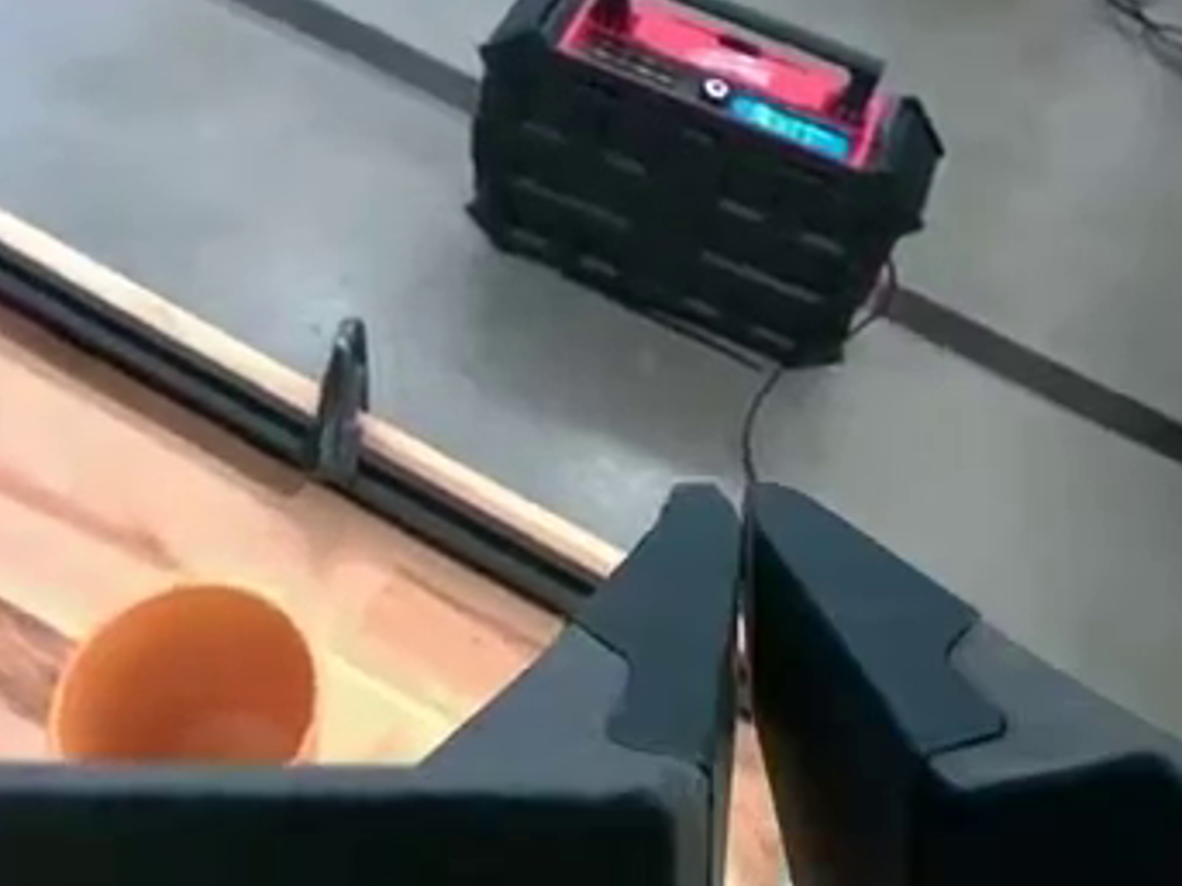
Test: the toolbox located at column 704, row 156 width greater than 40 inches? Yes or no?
no
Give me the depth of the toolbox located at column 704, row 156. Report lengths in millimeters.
Approximately 1299 millimeters.
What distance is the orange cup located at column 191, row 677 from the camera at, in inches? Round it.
The orange cup located at column 191, row 677 sits about 15 inches away.
